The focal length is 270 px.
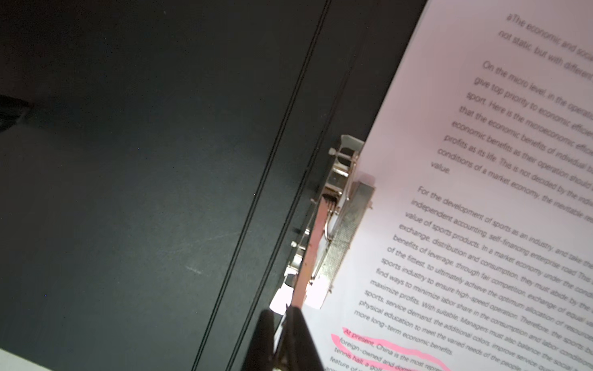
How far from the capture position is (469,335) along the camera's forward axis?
0.16 metres

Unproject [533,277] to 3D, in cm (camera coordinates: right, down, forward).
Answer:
(12.3, 4.4, 15.3)

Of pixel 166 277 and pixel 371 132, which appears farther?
pixel 166 277

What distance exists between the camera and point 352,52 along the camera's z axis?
126 millimetres

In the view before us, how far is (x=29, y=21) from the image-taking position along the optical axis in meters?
0.12

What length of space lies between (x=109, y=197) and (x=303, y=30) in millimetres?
133

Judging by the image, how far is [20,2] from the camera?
0.12 meters

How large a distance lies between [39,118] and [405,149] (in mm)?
192

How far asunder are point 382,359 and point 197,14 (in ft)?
0.66

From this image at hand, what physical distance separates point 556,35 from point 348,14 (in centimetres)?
9.2

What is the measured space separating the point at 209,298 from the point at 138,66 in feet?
0.41

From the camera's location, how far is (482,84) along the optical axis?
129 mm

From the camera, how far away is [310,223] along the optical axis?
0.471 feet

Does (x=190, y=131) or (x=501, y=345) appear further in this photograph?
(x=501, y=345)

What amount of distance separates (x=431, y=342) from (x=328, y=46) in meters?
0.16

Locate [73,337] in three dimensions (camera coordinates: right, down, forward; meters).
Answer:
(-0.144, 0.091, 0.169)

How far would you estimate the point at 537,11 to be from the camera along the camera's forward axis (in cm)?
12.1

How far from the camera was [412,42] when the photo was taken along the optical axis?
0.12 m

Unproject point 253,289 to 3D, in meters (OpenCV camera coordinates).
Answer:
(-0.025, 0.056, 0.159)

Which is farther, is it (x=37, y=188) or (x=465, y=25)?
(x=37, y=188)

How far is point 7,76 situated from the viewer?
5.06 inches
